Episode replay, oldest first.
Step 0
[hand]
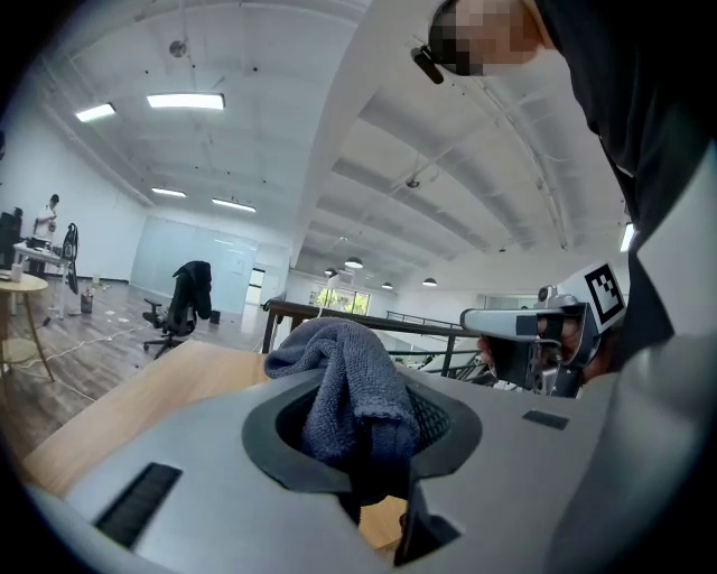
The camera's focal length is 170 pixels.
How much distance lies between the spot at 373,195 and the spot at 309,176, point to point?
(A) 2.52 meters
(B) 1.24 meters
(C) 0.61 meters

A

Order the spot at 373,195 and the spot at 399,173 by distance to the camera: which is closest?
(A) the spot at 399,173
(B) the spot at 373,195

A

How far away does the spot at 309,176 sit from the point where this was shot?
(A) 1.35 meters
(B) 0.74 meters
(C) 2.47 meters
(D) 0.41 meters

A

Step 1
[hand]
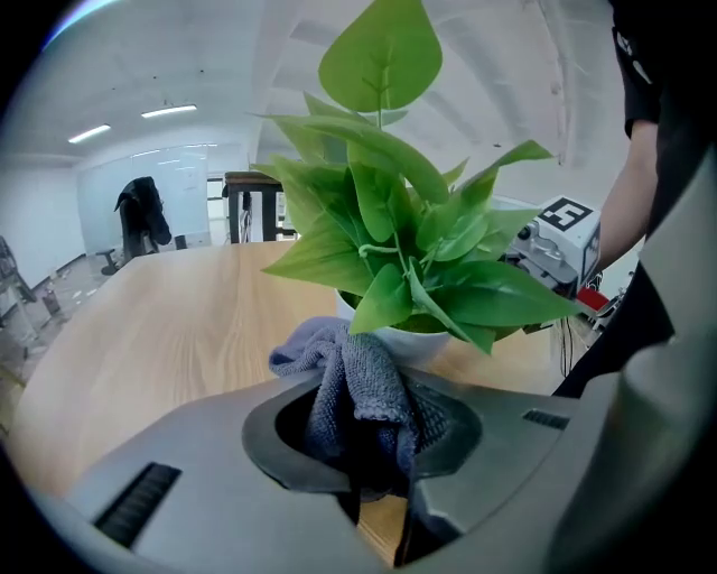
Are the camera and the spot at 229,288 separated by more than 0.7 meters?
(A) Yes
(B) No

B

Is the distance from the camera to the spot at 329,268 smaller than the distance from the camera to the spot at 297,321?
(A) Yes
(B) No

A

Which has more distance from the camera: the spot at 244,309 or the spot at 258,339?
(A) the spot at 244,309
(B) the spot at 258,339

A

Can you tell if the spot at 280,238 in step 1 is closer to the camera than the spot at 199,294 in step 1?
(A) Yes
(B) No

B

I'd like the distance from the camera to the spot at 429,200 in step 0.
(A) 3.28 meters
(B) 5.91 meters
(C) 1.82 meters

A

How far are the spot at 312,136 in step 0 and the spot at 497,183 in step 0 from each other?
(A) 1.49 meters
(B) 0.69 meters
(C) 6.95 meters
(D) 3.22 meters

D

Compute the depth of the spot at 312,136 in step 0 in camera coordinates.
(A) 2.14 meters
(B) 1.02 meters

A

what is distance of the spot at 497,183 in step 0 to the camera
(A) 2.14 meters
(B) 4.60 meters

A

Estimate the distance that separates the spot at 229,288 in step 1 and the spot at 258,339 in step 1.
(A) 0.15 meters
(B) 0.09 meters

A

